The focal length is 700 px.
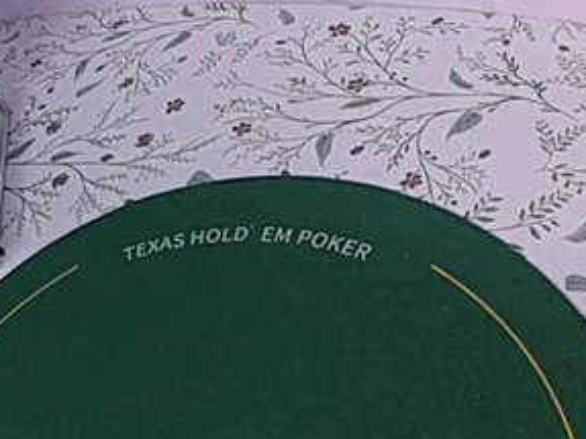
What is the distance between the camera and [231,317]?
39.8cm

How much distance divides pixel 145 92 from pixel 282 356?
29.2cm

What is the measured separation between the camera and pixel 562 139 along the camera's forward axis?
0.423 meters

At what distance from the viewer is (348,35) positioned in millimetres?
545

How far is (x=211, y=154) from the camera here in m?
0.497

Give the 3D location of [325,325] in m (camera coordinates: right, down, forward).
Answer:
(0.018, 0.058, 0.378)

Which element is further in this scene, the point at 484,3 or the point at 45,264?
the point at 484,3

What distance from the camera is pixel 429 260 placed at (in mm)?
388

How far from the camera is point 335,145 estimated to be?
468mm

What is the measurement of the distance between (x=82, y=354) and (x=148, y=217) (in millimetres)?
107

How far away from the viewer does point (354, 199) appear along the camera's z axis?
16.97 inches

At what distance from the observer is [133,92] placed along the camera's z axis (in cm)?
57.4

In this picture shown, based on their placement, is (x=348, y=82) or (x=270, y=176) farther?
(x=348, y=82)

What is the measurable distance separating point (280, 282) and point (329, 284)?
29 mm

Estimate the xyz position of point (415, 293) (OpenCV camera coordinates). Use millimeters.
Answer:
(67, 39, 376)

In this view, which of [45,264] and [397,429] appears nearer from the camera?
[397,429]

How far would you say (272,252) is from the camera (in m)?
0.421

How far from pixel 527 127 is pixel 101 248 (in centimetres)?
29.5

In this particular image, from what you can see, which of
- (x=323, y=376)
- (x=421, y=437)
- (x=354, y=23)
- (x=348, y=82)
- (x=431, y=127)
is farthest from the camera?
(x=354, y=23)

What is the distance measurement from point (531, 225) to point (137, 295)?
24.2 centimetres

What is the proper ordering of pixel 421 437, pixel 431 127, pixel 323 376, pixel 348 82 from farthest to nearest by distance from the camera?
pixel 348 82
pixel 431 127
pixel 323 376
pixel 421 437

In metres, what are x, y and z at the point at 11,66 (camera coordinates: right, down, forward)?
(-0.289, -0.167, 0.678)

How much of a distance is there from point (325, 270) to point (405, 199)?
0.068 metres
